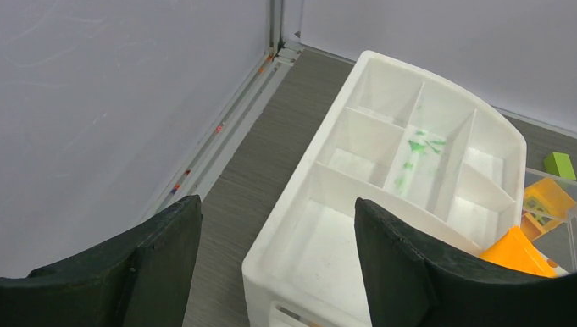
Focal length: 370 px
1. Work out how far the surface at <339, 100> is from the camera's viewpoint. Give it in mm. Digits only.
294
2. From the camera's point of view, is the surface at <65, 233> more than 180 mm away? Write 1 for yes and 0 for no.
1
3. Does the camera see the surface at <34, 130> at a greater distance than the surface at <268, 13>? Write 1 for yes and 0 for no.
0
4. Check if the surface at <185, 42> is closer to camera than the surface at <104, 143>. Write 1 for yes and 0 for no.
0
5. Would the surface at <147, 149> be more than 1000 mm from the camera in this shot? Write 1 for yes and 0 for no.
0
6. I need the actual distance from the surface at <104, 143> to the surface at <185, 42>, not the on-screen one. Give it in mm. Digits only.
175
